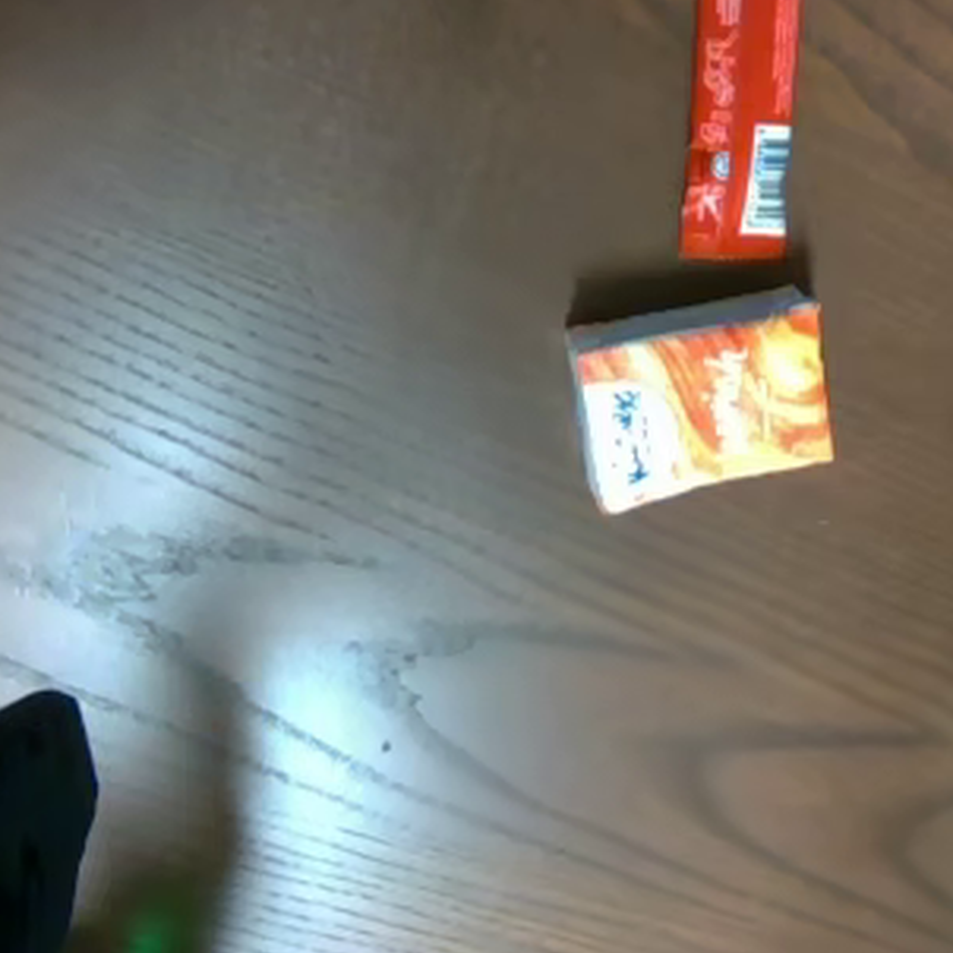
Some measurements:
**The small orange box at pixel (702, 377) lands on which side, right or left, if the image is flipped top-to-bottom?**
right

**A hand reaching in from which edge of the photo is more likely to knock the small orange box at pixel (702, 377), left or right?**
right

